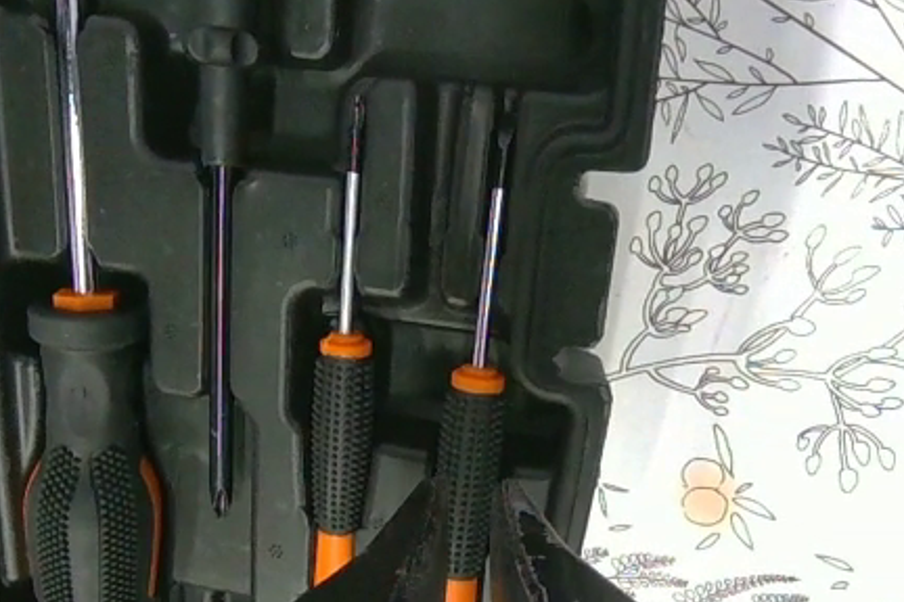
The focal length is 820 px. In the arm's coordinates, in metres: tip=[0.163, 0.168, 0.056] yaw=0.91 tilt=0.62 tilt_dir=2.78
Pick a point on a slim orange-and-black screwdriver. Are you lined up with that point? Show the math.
Slim orange-and-black screwdriver: at (471, 421)
Where the gripper would land if lowered straight down: (488, 464)
Offset right in the picture ≈ -0.003 m
Offset up in the picture ≈ 0.009 m
Picture right, in the arm's axes = (cos(yaw), sin(yaw)) = (cos(0.91), sin(0.91)) = (0.614, 0.790)
Picture up, in the arm's axes = (-sin(yaw), cos(yaw)) = (-0.790, 0.614)
Move = offset right * picture right + offset up * picture up = -0.003 * (0.614, 0.790) + 0.009 * (-0.790, 0.614) = (-0.009, 0.003) m
New position = tip + move = (0.163, 0.168) + (-0.009, 0.003) = (0.154, 0.171) m
Length of the move = sqrt((-0.009)^2 + 0.003^2) = 0.009 m
Lined up (within 0.02 m)? 0.009 < 0.02, so yes
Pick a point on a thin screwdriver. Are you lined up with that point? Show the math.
Thin screwdriver: at (346, 377)
Where the gripper would land if lowered straight down: (488, 464)
Offset right in the picture ≈ -0.032 m
Offset up in the picture ≈ 0.015 m
Picture right, in the arm's axes = (cos(yaw), sin(yaw)) = (cos(0.91), sin(0.91)) = (0.614, 0.790)
Picture up, in the arm's axes = (-sin(yaw), cos(yaw)) = (-0.790, 0.614)
Move = offset right * picture right + offset up * picture up = -0.032 * (0.614, 0.790) + 0.015 * (-0.790, 0.614) = (-0.031, -0.016) m
New position = tip + move = (0.163, 0.168) + (-0.031, -0.016) = (0.132, 0.152) m
Length of the move = sqrt((-0.031)^2 + (-0.016)^2) = 0.035 m
Lined up (within 0.02 m)? 0.035 >= 0.02, so no
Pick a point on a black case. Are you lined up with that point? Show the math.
Black case: at (430, 1)
Where the gripper would land if lowered straight down: (488, 464)
Offset right in the picture ≈ -0.015 m
Offset up in the picture ≈ 0.089 m
Picture right, in the arm's axes = (cos(yaw), sin(yaw)) = (cos(0.91), sin(0.91)) = (0.614, 0.790)
Picture up, in the arm's axes = (-sin(yaw), cos(yaw)) = (-0.790, 0.614)
Move = offset right * picture right + offset up * picture up = -0.015 * (0.614, 0.790) + 0.089 * (-0.790, 0.614) = (-0.080, 0.043) m
New position = tip + move = (0.163, 0.168) + (-0.080, 0.043) = (0.083, 0.211) m
Length of the move = sqrt((-0.080)^2 + 0.043^2) = 0.091 m
Lined up (within 0.02 m)? 0.091 >= 0.02, so no
